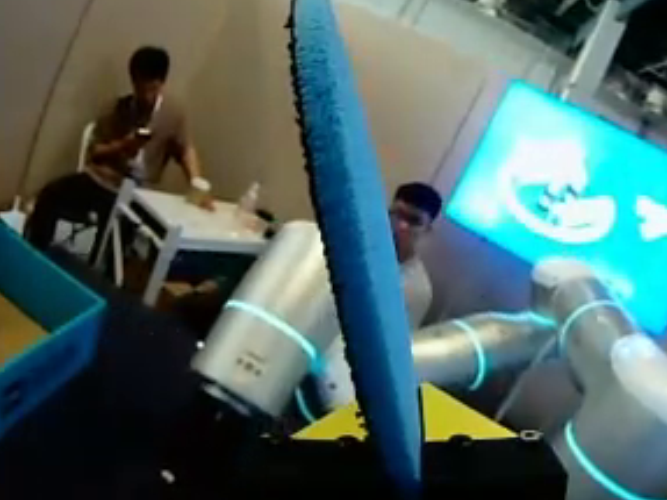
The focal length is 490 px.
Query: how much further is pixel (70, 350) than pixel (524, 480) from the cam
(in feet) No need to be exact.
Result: 2 feet
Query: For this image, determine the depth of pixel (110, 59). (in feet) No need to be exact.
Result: 7 feet
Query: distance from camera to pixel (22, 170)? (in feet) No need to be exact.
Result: 7 feet
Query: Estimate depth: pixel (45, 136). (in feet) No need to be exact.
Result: 7 feet
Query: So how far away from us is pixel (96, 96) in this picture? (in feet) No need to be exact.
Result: 8 feet
